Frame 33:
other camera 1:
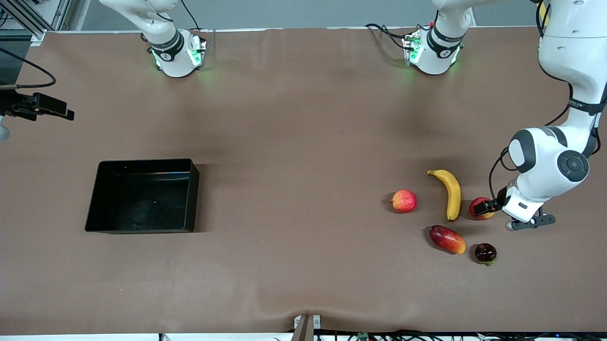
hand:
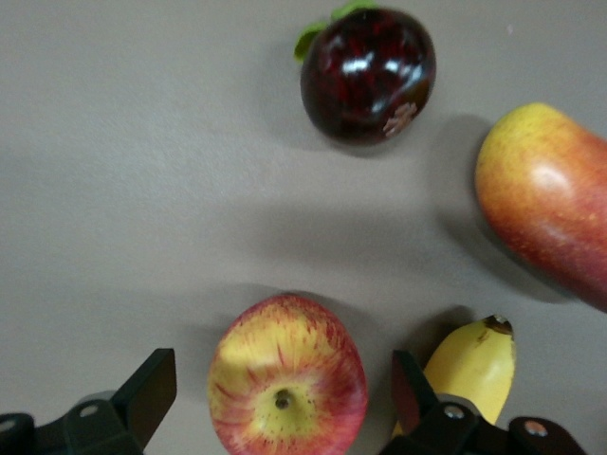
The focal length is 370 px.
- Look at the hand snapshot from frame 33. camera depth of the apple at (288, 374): 14.8 cm
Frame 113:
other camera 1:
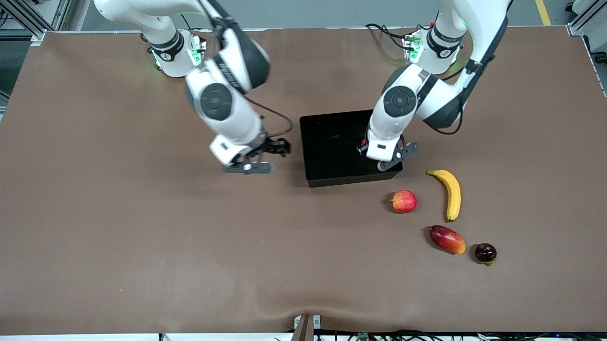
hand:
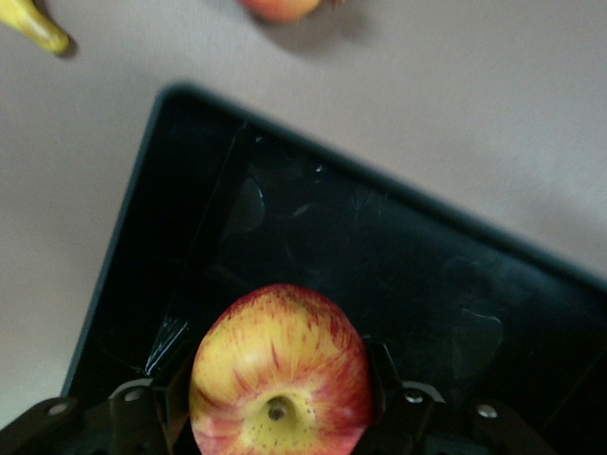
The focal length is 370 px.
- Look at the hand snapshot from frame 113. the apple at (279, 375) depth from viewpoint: 12.1 cm
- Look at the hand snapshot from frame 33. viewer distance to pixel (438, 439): 9.1 cm
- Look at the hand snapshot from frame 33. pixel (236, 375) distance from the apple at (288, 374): 2.1 cm
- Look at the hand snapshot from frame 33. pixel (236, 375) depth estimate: 14.9 cm
